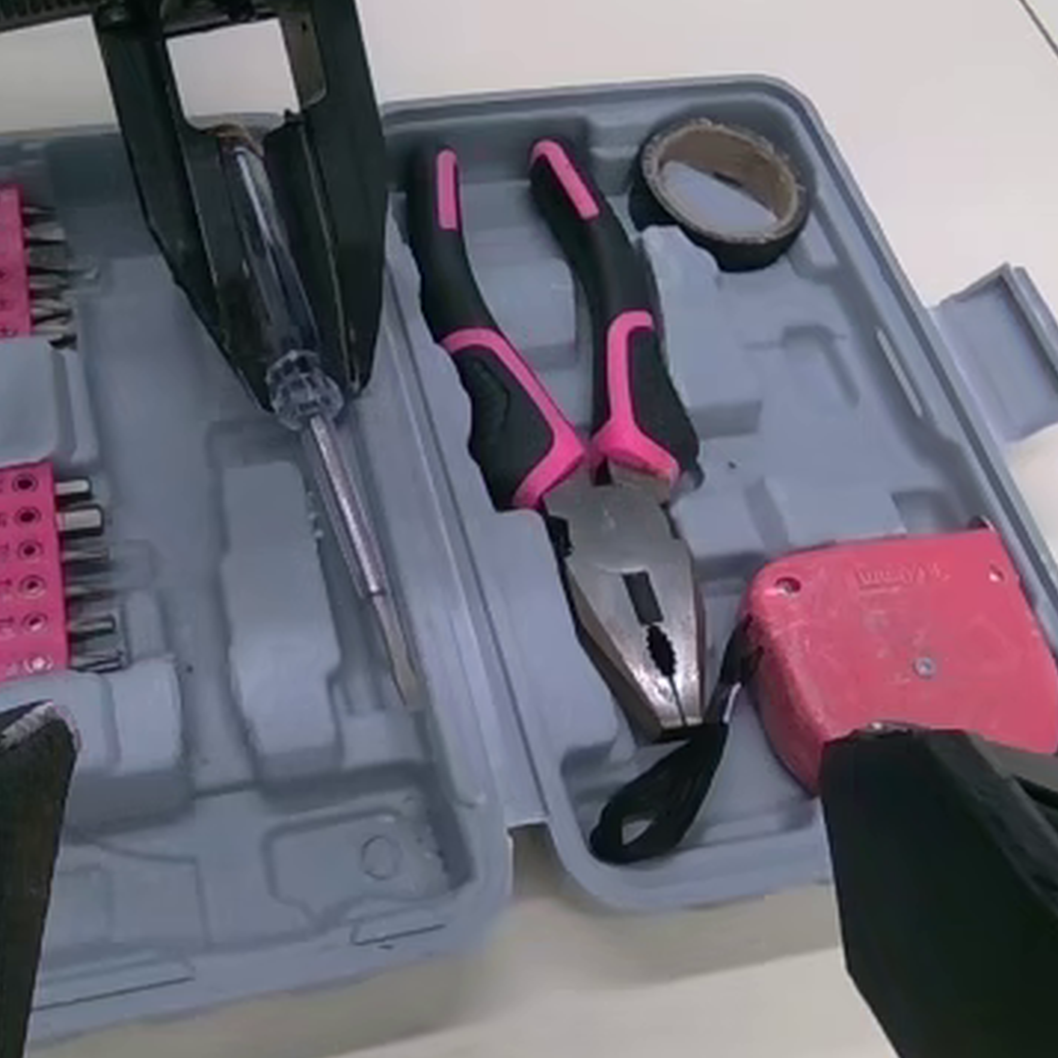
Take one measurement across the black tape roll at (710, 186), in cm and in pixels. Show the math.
Physical size ≈ 4.2 cm
Opposite edges: (641, 149), (798, 233)
Size in pixels = sqrt((798 - 641)^2 + (233 - 149)^2) = 178 px
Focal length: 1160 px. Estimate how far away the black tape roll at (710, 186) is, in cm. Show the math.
Distance = focal length * physical size / size in pixels = 1160 * 4.2 / 178 = 27.4 cm
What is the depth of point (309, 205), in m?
0.208
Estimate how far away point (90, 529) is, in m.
0.222
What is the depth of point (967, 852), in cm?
7.6
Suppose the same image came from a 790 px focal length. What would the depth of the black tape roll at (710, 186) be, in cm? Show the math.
Distance = focal length * physical size / size in pixels = 790 * 4.2 / 178 = 18.6 cm
